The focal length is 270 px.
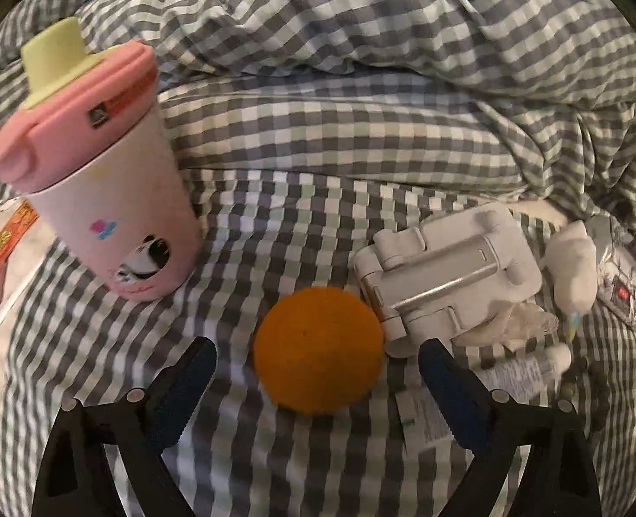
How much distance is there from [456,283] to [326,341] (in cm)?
7.0

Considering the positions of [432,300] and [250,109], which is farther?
[250,109]

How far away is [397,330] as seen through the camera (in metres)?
0.110

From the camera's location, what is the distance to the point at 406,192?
7.02 inches

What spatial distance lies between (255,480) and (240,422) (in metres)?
0.028

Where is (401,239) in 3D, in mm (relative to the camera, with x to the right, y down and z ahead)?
(43, -10, 134)

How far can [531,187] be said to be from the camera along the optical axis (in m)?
0.184

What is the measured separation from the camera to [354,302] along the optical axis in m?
0.104

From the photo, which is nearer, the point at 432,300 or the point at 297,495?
the point at 297,495

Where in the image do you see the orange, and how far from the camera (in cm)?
[319,350], 9.2 cm

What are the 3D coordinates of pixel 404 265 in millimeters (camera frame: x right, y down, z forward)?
(43, 3, 128)

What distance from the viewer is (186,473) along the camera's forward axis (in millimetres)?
81

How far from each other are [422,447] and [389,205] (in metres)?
0.147

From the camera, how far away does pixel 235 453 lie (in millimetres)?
89

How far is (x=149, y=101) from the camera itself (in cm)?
7.6

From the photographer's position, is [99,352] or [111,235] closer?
[111,235]

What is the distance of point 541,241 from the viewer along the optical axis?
16.3 cm

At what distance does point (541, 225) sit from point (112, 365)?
1.089 ft
